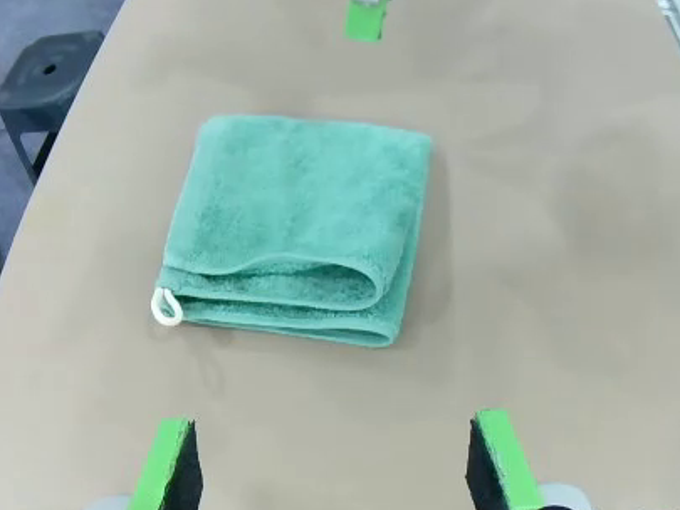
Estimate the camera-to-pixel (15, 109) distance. 126.1 cm
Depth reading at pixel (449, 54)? 53.5 cm
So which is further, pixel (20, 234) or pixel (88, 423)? pixel (20, 234)
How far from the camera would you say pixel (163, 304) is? 41.2 cm
